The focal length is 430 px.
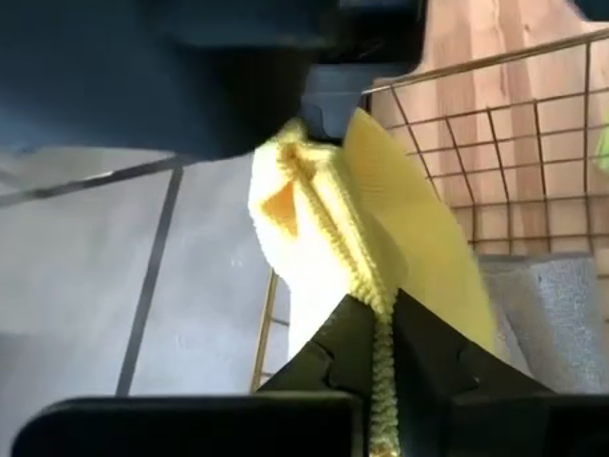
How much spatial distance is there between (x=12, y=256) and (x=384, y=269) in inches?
107.18

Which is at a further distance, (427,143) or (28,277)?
(28,277)

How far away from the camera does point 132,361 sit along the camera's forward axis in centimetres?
153.1

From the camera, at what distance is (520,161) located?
12.49 inches

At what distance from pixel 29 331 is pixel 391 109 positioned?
209.4cm

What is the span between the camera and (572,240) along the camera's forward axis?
0.28 meters

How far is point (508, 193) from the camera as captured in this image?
31.3 cm

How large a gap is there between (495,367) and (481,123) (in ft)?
1.07

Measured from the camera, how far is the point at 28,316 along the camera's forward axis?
202.6 centimetres

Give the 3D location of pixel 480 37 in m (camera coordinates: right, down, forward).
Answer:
(0.160, -0.174, 0.380)

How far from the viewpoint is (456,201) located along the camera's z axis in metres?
0.33

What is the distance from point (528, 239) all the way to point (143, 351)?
1479 millimetres

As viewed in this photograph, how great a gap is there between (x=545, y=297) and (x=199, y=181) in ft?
5.31

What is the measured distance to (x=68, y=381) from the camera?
1669mm

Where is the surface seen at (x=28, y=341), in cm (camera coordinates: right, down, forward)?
(-117.7, 48.7, 194.0)

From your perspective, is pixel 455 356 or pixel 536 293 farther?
pixel 536 293

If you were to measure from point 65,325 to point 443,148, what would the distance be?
6.236ft

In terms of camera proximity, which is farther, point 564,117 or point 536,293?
point 564,117

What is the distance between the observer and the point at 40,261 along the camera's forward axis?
216.0 cm

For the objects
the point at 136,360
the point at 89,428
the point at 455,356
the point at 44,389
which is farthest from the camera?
the point at 44,389

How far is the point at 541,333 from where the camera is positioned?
0.793 ft

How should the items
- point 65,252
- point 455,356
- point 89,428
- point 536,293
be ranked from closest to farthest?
1. point 89,428
2. point 455,356
3. point 536,293
4. point 65,252

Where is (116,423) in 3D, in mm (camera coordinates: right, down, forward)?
(-15, 16, 36)
